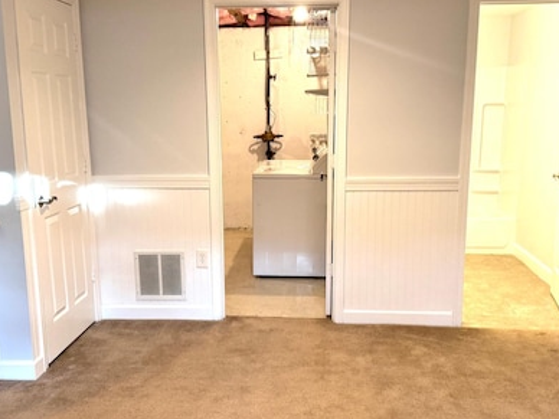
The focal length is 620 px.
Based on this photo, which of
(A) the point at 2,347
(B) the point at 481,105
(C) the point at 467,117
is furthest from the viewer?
(B) the point at 481,105

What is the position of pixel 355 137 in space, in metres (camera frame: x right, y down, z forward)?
(0.45, -0.43, 3.74)

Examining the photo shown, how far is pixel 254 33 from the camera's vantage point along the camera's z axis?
258 inches

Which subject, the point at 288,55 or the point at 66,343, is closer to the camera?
the point at 66,343

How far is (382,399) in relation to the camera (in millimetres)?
2885

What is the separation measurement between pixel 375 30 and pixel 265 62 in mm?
3059

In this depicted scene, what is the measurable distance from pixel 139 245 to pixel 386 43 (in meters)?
1.97

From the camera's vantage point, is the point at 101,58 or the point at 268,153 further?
the point at 268,153

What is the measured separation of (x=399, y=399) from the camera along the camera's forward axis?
2888 mm

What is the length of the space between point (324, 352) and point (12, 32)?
228 centimetres

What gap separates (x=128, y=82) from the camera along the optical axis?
149 inches

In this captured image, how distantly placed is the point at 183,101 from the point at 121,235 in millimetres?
949

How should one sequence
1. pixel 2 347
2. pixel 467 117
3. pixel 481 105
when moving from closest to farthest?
pixel 2 347 → pixel 467 117 → pixel 481 105

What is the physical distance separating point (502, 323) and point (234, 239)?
10.3 feet

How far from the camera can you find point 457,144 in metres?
3.69

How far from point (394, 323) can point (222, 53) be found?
3.86 meters

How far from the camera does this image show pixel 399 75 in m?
3.66

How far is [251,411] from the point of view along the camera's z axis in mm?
2778

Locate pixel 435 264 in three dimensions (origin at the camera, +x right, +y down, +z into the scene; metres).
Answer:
(0.96, 0.34, 3.81)

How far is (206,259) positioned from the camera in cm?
396

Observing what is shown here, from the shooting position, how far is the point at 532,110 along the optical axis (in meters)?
5.24

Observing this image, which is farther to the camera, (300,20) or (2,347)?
(300,20)

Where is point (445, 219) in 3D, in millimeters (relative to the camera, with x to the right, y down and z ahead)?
(1007, 63, 3757)
